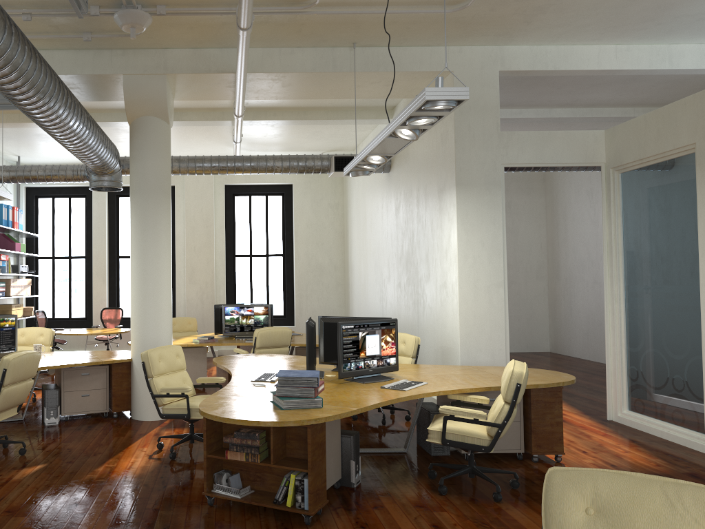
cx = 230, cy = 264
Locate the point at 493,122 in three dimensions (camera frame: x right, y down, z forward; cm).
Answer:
(312, -168, 723)

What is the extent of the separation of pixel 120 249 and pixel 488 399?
1655 centimetres

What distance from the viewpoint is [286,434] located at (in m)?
4.48

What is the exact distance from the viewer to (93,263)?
14071mm

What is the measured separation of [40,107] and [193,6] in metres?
1.84

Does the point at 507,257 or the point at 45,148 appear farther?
the point at 507,257

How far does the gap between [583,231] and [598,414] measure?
6417mm

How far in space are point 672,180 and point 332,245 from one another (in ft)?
26.8

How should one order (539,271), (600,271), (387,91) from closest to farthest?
(387,91) → (600,271) → (539,271)

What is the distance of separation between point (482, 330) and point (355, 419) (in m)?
1.81

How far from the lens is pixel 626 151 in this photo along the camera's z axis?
22.4ft

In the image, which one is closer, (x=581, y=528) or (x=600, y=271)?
(x=581, y=528)

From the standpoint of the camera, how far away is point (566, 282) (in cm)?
1330

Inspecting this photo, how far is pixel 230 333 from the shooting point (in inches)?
396

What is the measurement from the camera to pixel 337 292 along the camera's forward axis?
1407cm

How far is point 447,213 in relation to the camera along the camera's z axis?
7.49m

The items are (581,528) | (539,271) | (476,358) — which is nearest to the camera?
(581,528)

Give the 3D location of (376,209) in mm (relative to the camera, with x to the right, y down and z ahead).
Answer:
(2639, -1004, 11059)

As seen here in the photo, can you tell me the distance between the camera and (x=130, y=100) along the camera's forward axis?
7.34 m

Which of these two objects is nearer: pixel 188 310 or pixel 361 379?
pixel 361 379

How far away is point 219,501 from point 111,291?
10.1 metres

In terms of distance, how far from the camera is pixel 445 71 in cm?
727

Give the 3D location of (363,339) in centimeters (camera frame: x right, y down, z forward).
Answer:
(123, 69, 562)
